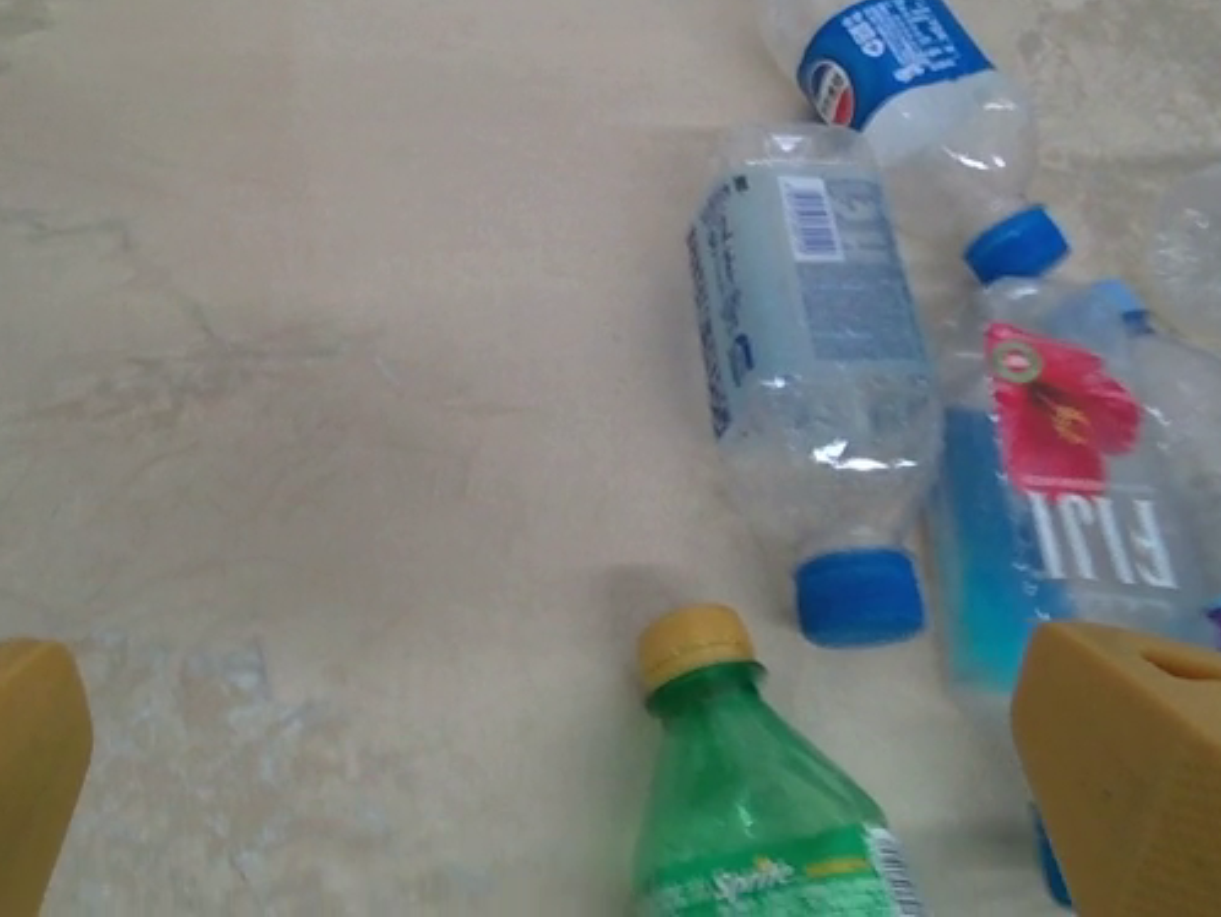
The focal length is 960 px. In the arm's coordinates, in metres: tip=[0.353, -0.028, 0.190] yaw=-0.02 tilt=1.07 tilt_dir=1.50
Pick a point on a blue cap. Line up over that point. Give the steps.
Blue cap: pixel (859, 599)
Where the gripper would land: (472, 864)
Offset right in the image ≈ 0.095 m
Offset up in the image ≈ 0.058 m
Image right, in the arm's axes = (cos(yaw), sin(yaw)) = (cos(-0.02), sin(-0.02)) = (1.000, -0.020)
Image up, in the arm's axes = (-sin(yaw), cos(yaw)) = (0.020, 1.000)
Move = offset right × image right + offset up × image up = 0.095 × (1.000, -0.020) + 0.058 × (0.020, 1.000) = (0.096, 0.056) m
Target = tip + move = (0.353, -0.028) + (0.096, 0.056) = (0.449, 0.028) m
Length of the move = √(0.096² + 0.056²) = 0.111 m
Lined up before moving (within 0.02 m)? 0.111 ≥ 0.02, so no
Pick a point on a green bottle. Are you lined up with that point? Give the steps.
Green bottle: pixel (763, 820)
Where the gripper would land: (472, 864)
Offset right in the image ≈ 0.060 m
Offset up in the image ≈ 0.005 m
Image right, in the arm's axes = (cos(yaw), sin(yaw)) = (cos(-0.02), sin(-0.02)) = (1.000, -0.020)
Image up, in the arm's axes = (-sin(yaw), cos(yaw)) = (0.020, 1.000)
Move = offset right × image right + offset up × image up = 0.060 × (1.000, -0.020) + 0.005 × (0.020, 1.000) = (0.060, 0.004) m
Target = tip + move = (0.353, -0.028) + (0.060, 0.004) = (0.413, -0.024) m
Length of the move = √(0.060² + 0.004²) = 0.060 m
Lined up (within 0.02 m)? 0.060 ≥ 0.02, so no
